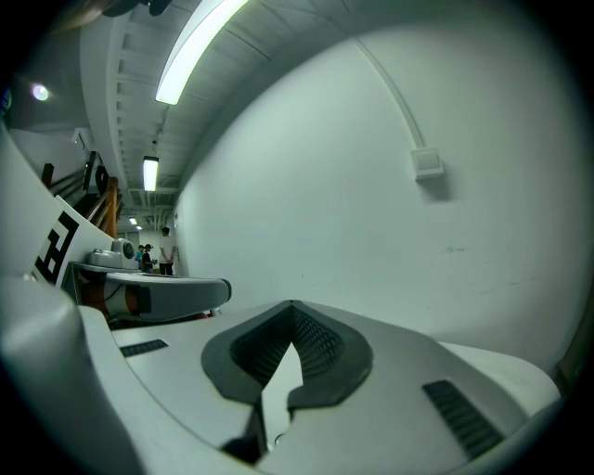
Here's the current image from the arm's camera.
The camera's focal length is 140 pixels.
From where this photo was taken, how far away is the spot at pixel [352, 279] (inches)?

19.9

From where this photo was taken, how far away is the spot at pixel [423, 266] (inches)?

14.0

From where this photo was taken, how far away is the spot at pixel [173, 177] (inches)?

89.0

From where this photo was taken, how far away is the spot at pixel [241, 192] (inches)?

35.3

